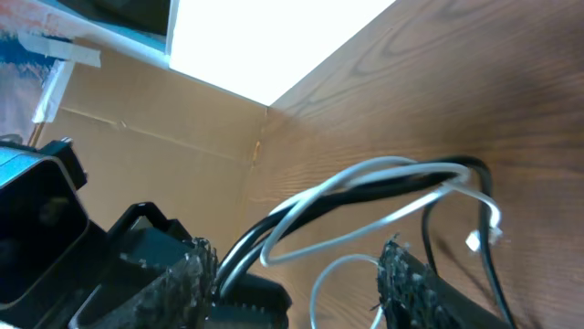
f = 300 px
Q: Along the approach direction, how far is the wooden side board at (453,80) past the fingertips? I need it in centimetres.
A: About 29.4 cm.
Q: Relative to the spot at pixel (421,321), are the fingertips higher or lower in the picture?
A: Higher.
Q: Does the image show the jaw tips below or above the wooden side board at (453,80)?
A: Below.
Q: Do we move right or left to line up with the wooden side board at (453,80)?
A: Right.
